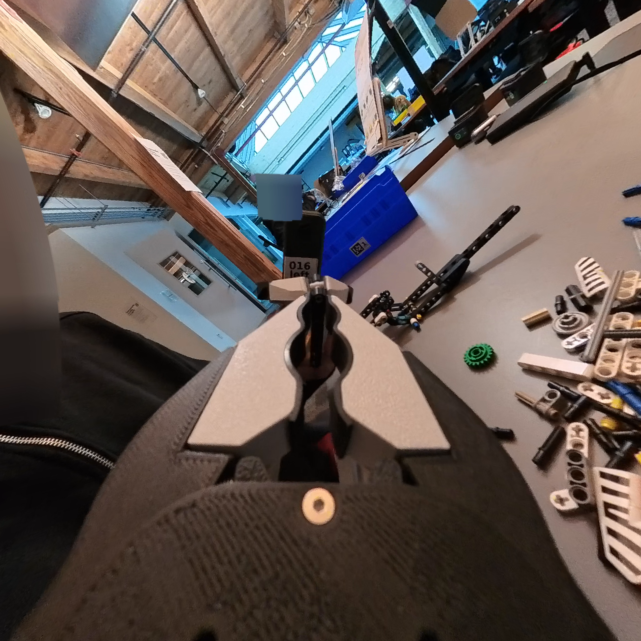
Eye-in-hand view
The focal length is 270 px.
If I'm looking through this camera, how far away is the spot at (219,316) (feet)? That's 15.9 ft.
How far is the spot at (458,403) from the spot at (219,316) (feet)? Around 16.8 ft, point to point.
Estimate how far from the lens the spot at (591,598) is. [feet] Roughly 0.3 ft.
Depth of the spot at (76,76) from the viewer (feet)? Roughly 5.4 ft from the viewpoint.
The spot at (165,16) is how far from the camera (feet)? Its depth is about 8.7 ft.
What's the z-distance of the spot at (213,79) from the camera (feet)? 14.9 ft.
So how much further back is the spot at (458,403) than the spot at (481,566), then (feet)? Approximately 0.1 ft.
